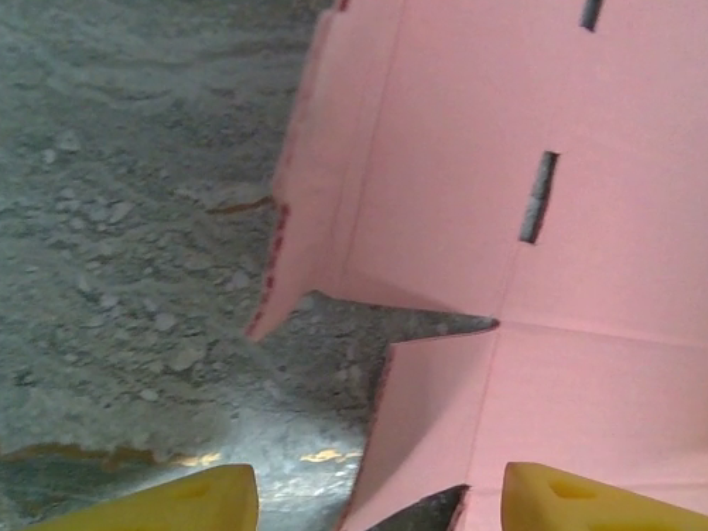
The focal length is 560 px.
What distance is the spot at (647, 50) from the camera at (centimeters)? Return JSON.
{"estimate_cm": 12.4}
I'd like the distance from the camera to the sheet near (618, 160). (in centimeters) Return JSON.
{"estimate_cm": 12.7}
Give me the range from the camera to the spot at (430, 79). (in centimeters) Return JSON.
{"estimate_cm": 10.6}
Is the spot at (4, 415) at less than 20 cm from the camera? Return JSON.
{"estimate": true}
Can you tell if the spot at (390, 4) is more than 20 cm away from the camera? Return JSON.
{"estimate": false}
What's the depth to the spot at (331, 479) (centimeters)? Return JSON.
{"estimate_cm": 11.4}
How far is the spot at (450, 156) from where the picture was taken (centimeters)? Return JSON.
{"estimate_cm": 11.1}
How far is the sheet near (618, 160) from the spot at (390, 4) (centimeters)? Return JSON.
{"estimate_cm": 6.4}
